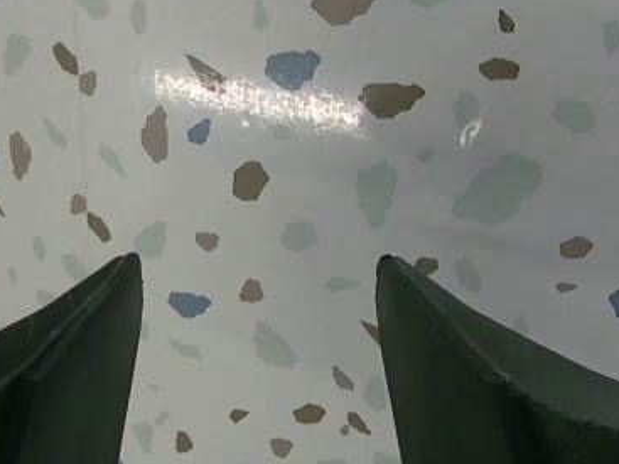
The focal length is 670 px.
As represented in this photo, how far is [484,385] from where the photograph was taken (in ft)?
0.267

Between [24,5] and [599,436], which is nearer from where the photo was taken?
[599,436]

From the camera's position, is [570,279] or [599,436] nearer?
[599,436]

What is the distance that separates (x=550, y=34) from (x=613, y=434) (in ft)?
0.463

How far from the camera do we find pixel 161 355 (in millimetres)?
273

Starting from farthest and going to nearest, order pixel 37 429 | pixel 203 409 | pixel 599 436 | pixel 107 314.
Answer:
pixel 203 409 > pixel 107 314 > pixel 37 429 > pixel 599 436

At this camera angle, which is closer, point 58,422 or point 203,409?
point 58,422

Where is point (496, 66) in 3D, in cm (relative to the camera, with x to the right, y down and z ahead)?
(5.0, -4.4, 17.9)

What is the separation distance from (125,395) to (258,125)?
4.24 inches

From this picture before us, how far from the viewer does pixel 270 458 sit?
0.268 m

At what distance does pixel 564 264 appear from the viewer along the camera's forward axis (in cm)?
19.2

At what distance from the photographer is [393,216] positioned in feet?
0.681

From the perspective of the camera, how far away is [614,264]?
7.33 inches

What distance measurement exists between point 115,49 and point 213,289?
3.69 inches

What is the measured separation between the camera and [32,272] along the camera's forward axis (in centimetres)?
28.8

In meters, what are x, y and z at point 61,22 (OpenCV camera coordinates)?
(-0.090, -0.076, 0.232)

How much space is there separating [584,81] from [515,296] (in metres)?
0.065

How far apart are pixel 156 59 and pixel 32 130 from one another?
0.232ft

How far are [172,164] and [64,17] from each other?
0.066 meters

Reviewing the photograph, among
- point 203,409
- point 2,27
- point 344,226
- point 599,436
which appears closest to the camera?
point 599,436

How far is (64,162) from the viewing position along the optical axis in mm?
256

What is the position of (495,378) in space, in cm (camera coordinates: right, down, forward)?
(2.2, 1.8, 8.3)

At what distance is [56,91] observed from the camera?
244mm
